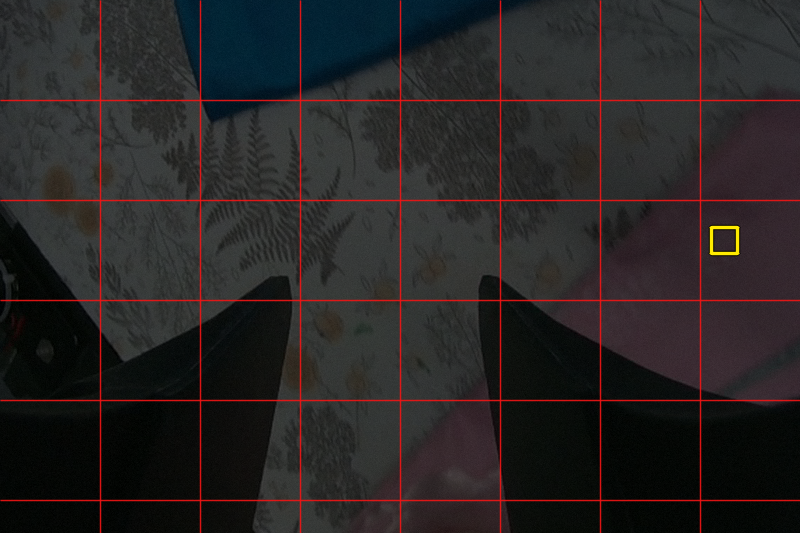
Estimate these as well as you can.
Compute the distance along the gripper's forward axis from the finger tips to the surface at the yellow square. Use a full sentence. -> The surface at the yellow square lies ahead of the gripper tips, along the gripper axis, by 0.065 m.
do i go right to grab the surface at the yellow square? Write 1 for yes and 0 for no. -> 1
